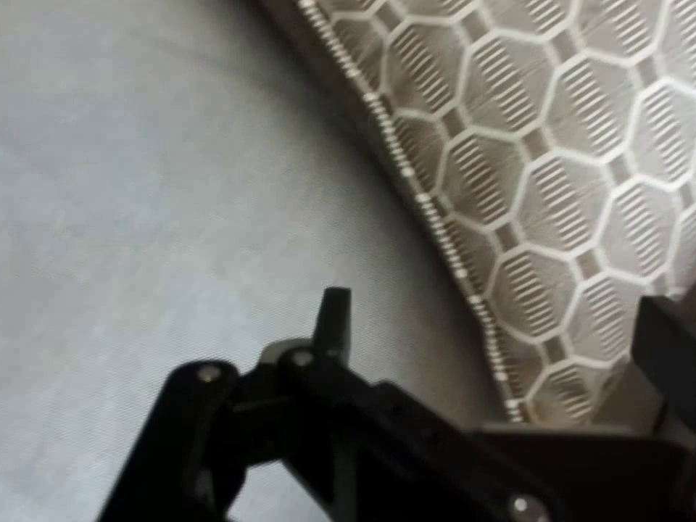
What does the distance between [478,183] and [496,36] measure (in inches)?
2.88

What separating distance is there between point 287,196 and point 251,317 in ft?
0.268

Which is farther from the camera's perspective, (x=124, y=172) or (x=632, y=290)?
(x=124, y=172)

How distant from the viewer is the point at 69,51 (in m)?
0.351

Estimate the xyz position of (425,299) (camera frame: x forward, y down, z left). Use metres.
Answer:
(0.340, 0.025, -0.050)

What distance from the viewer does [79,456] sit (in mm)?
300

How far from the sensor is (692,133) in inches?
10.16

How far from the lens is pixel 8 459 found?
296 millimetres

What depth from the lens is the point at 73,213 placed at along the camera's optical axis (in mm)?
327

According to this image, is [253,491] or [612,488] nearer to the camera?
[612,488]

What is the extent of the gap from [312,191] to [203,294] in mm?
94

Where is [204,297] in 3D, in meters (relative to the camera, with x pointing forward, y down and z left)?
(0.325, 0.022, 0.085)

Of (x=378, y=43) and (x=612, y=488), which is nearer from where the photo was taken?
(x=612, y=488)

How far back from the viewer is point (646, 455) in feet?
0.287

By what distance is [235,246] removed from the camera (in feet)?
1.099

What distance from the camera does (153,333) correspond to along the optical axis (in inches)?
12.48

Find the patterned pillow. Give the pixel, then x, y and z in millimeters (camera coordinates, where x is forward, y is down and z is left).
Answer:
(546,188), at (260, -36, -99)

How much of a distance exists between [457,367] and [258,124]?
0.205 m
